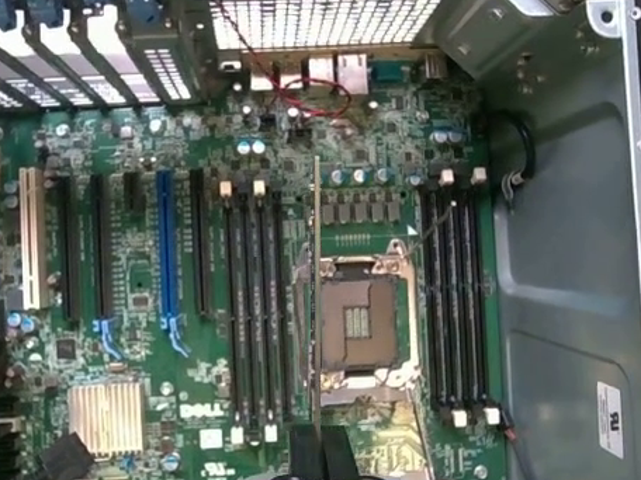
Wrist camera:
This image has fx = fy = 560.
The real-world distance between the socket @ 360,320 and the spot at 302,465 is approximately 24.2 cm.
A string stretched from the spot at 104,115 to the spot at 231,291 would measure 13.8 cm.
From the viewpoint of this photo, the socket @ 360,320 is 35.3 cm away.
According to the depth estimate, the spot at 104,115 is 34.1 cm from the camera.
